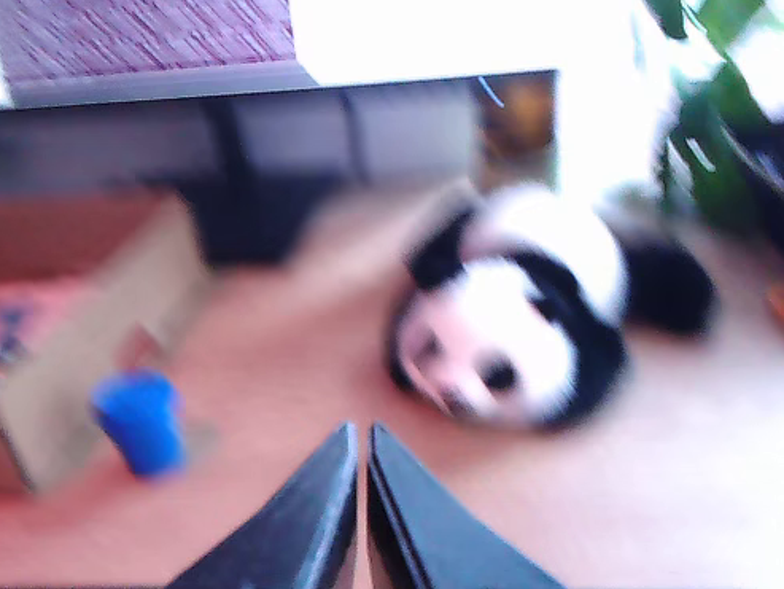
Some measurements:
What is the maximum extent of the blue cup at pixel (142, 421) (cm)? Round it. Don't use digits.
five centimetres

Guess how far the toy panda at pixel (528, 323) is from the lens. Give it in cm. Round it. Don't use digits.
thirty-one centimetres

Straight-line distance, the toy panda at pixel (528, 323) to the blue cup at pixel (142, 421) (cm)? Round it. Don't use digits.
seventeen centimetres

